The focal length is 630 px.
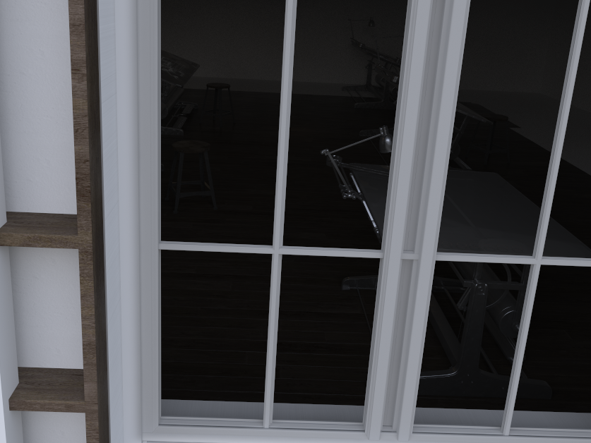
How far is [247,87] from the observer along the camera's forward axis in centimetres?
1119

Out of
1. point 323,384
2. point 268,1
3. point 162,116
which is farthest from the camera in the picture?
point 268,1

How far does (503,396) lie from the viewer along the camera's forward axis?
3035mm

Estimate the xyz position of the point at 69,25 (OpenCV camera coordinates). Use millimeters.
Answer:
(-445, -385, 1192)

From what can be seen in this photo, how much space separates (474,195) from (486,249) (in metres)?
0.78

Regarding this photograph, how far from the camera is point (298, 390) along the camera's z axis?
2.98 meters

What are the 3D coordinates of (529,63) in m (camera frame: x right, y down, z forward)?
(4.66, -3.16, 12.39)

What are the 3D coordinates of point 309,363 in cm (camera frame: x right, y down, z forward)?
(7, 71, 319)

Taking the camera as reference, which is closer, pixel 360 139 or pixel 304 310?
pixel 304 310

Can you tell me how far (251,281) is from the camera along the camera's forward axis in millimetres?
3989

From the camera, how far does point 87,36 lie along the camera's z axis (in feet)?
4.00

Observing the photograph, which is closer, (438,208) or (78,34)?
(78,34)

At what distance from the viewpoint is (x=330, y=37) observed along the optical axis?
12.0 meters

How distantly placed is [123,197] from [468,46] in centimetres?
1193

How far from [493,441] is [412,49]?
107 centimetres

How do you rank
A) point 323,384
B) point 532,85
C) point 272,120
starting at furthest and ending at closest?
point 532,85
point 272,120
point 323,384

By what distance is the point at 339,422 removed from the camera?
1752mm

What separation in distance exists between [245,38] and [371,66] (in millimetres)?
2541

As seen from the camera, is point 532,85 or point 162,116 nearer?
point 162,116

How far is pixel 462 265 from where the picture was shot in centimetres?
355

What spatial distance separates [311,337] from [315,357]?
0.19 metres

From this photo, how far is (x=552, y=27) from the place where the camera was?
12105 mm

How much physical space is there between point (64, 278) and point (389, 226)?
2.62 feet
